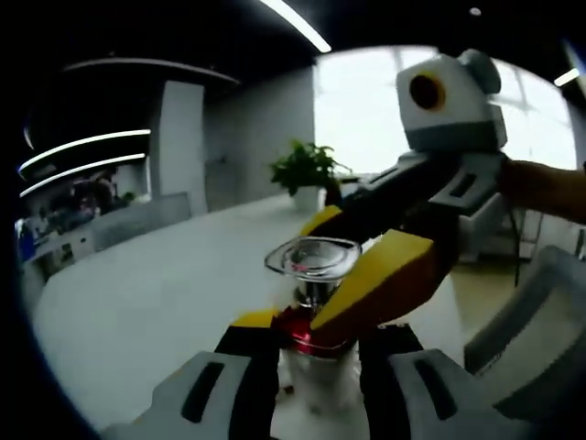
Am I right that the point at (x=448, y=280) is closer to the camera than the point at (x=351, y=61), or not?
yep
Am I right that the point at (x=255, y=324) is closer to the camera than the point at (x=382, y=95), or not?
yep
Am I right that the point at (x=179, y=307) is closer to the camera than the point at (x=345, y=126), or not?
yep
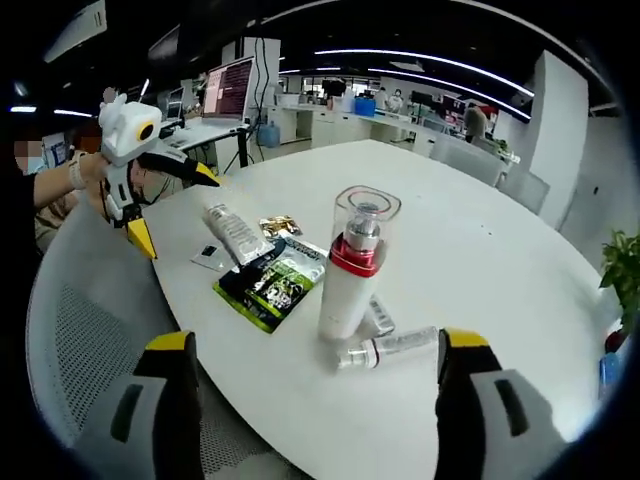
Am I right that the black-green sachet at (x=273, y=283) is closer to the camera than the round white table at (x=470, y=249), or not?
yep
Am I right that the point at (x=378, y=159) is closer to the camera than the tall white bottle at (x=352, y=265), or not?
nope
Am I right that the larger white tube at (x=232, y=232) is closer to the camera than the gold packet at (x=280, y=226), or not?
yep
